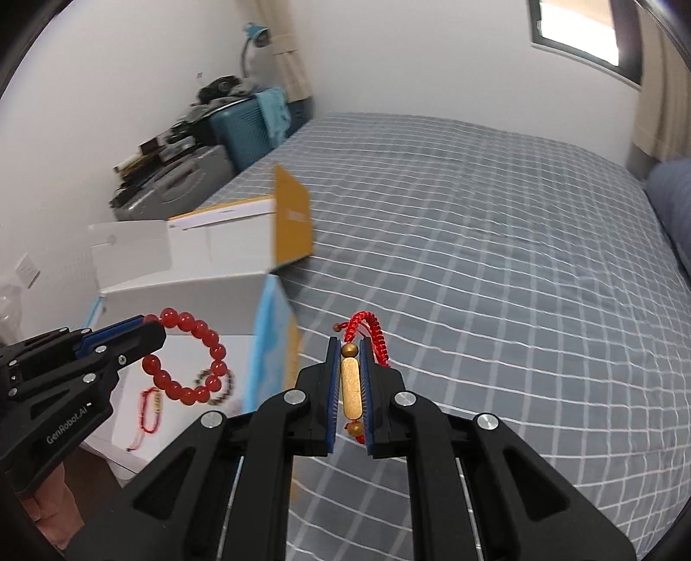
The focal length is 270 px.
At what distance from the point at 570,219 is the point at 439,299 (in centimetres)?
45.7

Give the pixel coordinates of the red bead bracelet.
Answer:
(190,358)

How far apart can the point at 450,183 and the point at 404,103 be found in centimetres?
55.7

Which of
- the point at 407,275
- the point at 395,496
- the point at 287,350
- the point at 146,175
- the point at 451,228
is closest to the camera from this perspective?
the point at 395,496

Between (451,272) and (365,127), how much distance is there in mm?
771

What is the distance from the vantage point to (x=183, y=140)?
2.323ft

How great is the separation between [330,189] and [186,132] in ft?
2.12

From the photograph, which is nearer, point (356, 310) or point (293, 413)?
point (293, 413)

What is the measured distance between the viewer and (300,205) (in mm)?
397

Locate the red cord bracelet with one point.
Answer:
(349, 350)

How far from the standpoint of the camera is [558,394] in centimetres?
23.6

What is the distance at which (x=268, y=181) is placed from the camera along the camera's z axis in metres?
0.76

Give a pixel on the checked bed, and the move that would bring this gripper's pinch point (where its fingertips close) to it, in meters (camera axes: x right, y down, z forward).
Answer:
(475,259), offset (0.212, -0.074, 0.298)

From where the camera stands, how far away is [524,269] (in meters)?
0.40

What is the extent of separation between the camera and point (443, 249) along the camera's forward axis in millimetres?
452

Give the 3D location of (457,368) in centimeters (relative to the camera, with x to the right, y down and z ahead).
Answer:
(12.8, 10.7, 29.4)

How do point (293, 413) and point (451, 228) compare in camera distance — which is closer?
point (293, 413)

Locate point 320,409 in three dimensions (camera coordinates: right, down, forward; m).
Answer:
(-0.010, 0.039, 0.074)

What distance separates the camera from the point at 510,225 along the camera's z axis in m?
0.49

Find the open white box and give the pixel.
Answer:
[181,276]

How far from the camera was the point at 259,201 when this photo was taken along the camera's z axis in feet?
1.57
